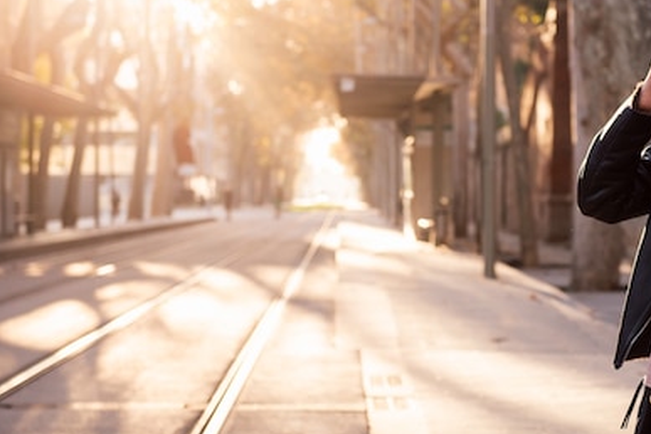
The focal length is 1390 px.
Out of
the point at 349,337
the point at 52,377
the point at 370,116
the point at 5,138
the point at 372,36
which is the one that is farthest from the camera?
the point at 372,36

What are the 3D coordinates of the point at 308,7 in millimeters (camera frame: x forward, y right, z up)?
(50609, -606, 7586)

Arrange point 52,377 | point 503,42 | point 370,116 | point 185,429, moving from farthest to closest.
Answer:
point 370,116
point 503,42
point 52,377
point 185,429

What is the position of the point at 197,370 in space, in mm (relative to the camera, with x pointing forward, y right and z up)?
(9879, -898, -1083)

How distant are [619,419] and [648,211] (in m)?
4.66

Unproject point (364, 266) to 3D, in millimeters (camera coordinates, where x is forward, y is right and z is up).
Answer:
(21235, 590, -756)

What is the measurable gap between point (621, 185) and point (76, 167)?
35716 mm

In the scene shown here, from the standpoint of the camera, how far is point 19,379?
9300 mm

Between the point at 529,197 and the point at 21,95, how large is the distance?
36.2 feet

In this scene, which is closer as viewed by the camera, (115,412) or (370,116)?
(115,412)

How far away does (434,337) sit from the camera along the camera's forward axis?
11.5 metres

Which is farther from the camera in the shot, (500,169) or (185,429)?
(500,169)

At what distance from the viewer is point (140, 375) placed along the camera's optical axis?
9.61 metres

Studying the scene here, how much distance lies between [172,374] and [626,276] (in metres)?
11.6

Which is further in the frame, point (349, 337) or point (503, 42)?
point (503, 42)

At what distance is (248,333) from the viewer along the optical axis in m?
12.4

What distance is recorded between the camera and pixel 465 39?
3461cm

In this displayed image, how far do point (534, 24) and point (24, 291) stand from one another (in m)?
19.8

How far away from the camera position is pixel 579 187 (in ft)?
10.3

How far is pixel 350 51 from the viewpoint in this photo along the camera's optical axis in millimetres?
49899

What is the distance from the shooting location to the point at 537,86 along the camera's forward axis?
3522cm

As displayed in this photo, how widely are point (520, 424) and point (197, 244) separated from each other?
24.8 metres

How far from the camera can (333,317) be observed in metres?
13.9
